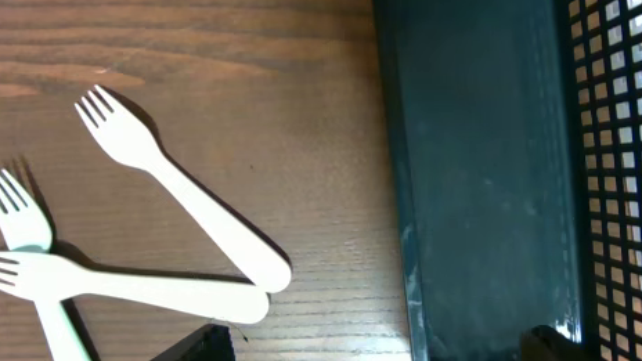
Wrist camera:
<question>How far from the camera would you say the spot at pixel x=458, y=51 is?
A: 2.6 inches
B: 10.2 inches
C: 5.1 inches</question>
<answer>B: 10.2 inches</answer>
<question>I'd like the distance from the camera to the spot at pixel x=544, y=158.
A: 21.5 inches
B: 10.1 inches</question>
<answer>B: 10.1 inches</answer>
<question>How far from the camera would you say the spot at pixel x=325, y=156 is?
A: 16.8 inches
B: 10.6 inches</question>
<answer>B: 10.6 inches</answer>
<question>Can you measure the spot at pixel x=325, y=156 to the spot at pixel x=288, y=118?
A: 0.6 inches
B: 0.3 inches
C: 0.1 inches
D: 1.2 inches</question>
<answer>D: 1.2 inches</answer>
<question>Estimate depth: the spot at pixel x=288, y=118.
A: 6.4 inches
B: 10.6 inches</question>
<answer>B: 10.6 inches</answer>
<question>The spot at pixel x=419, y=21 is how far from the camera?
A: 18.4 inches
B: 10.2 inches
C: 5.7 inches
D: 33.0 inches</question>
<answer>B: 10.2 inches</answer>
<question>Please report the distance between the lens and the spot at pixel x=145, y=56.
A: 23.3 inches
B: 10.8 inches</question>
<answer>B: 10.8 inches</answer>
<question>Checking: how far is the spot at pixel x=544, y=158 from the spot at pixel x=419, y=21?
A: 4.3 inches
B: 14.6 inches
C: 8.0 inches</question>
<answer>A: 4.3 inches</answer>
